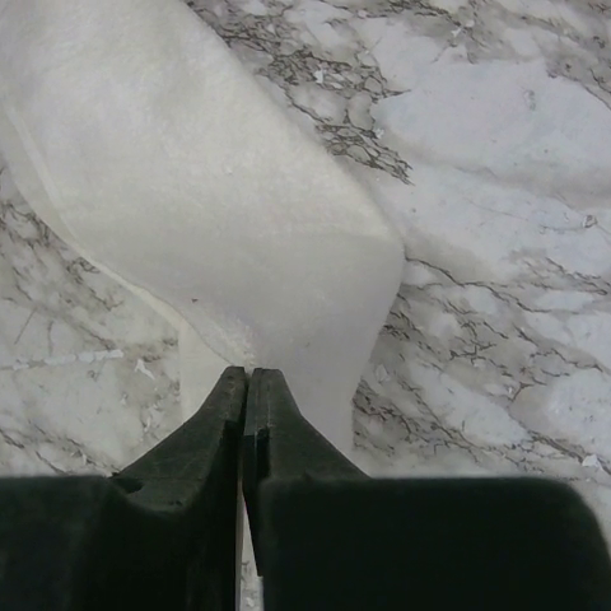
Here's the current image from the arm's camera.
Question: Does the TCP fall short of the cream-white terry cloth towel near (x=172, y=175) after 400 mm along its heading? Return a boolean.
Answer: false

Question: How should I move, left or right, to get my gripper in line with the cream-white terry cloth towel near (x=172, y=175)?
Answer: left

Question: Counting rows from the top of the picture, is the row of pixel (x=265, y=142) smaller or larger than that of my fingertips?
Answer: smaller

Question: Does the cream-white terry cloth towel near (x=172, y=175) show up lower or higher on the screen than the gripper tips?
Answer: higher

